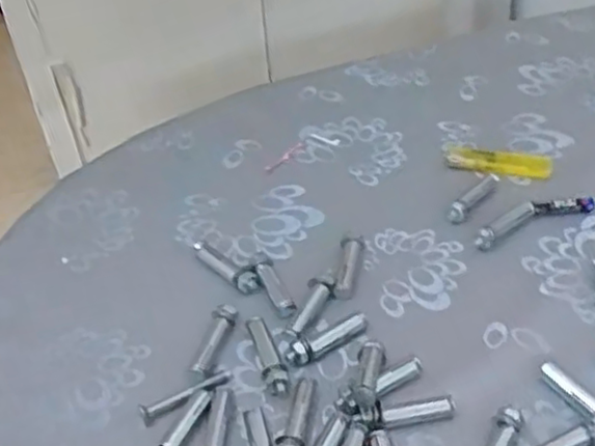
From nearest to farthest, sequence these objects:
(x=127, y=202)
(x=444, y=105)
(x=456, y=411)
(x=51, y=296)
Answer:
1. (x=456, y=411)
2. (x=51, y=296)
3. (x=127, y=202)
4. (x=444, y=105)

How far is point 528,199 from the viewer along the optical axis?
0.522 metres

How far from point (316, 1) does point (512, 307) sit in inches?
35.07

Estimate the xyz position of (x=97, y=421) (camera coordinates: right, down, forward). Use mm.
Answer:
(-114, 113, 415)

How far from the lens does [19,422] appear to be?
1.374 ft

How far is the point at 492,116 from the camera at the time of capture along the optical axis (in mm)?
606

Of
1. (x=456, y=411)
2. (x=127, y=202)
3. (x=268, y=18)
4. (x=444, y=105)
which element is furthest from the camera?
(x=268, y=18)

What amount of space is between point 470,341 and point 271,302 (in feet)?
0.411

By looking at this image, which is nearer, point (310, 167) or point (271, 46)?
point (310, 167)

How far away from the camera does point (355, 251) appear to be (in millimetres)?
487

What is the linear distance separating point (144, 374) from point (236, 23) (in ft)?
2.988

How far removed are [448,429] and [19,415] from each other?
9.61 inches

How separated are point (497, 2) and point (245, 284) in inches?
36.90

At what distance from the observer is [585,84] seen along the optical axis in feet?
2.071

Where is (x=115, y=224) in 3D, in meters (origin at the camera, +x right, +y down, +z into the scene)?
(-0.132, 0.001, 0.531)

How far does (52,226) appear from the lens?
53.2cm

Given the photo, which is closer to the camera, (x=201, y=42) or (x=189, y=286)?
(x=189, y=286)

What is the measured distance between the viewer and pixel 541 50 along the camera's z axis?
685 millimetres

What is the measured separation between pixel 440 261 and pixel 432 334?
0.061m

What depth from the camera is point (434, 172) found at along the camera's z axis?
55.1cm

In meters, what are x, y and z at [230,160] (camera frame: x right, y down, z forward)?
(-0.054, -0.050, 0.581)

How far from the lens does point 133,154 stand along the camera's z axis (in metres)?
0.590

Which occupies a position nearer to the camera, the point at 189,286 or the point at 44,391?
the point at 44,391
